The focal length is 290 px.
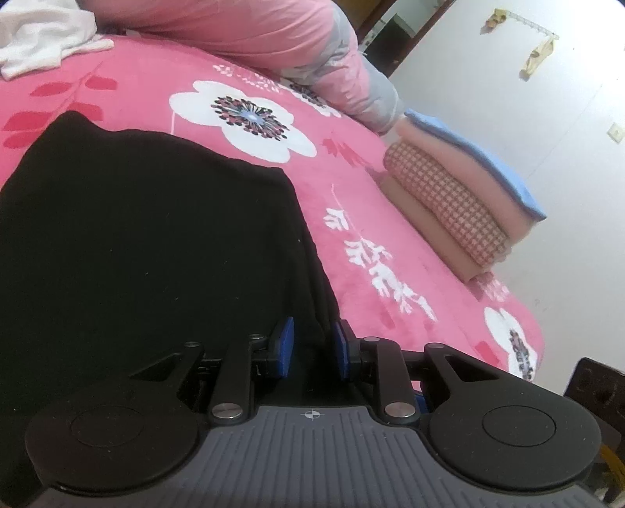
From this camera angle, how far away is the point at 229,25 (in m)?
0.46

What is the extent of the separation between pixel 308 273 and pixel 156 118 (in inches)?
9.80

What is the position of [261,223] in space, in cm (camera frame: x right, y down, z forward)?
(-3.8, -2.5, 20.6)

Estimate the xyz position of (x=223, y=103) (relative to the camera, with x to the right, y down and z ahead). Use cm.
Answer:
(-13.6, -23.2, 38.2)

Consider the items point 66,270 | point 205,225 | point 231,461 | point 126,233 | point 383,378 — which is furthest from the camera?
point 205,225

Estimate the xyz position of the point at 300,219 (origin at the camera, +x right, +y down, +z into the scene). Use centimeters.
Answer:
(-1.0, -3.0, 23.3)

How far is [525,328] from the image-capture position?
19.54 inches

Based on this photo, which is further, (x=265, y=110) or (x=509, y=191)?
(x=265, y=110)

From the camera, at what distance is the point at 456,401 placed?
6.3 centimetres

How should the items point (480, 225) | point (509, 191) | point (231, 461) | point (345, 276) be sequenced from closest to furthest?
point (231, 461), point (345, 276), point (509, 191), point (480, 225)

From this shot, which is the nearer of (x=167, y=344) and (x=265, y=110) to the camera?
(x=167, y=344)

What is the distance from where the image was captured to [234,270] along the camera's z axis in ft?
0.53

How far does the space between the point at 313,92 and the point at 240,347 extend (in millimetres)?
871

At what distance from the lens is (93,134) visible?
0.16m

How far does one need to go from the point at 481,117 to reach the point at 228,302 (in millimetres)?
1695

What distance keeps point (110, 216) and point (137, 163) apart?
0.206ft

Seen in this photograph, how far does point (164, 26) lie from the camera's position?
408 mm

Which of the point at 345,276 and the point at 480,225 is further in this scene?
the point at 480,225

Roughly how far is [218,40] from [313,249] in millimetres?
587

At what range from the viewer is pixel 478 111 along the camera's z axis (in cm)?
129.8

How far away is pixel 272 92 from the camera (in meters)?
0.56

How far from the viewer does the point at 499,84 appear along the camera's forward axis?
3.876ft

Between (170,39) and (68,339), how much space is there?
66.1 centimetres
